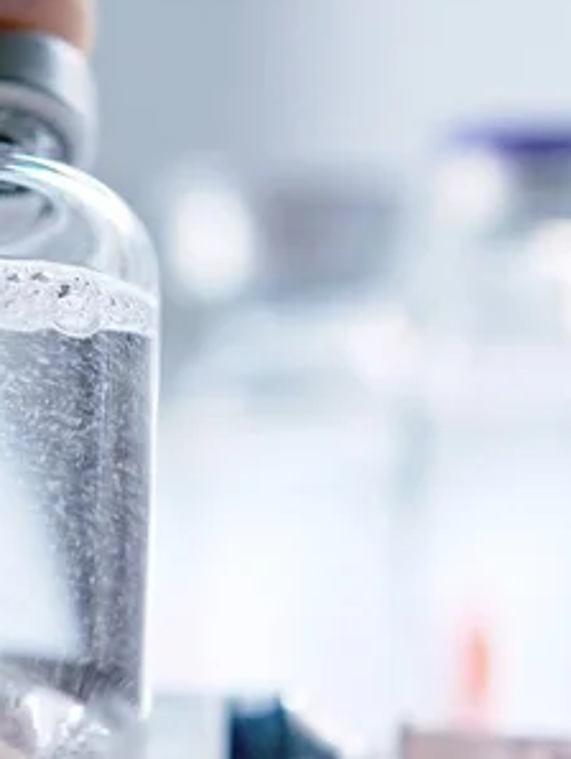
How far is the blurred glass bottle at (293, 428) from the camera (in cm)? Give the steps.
Edges: (355, 173), (340, 758)
Physical size ≈ 10.2 cm
Size in the image = sqrt((355 - 340)^2 + (758 - 173)^2) = 585 px
Focal length ≈ 2350 px
Distance = focal length * physical size / size in the image = 2350 * 10.2 / 585 = 41.0 cm
